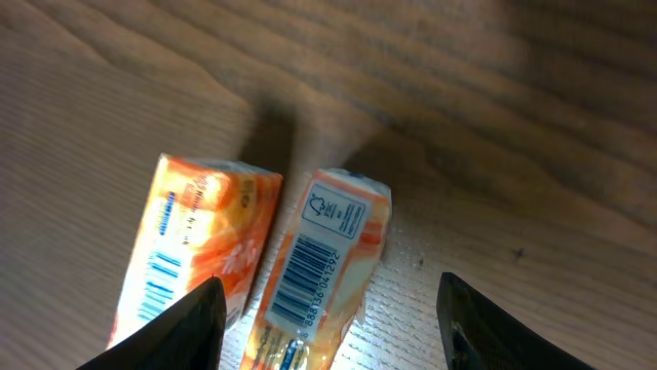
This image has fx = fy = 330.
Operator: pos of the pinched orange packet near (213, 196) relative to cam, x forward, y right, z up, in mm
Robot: (102, -35, -4)
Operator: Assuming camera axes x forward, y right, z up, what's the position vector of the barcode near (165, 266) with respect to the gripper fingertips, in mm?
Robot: (10, -50, 9)
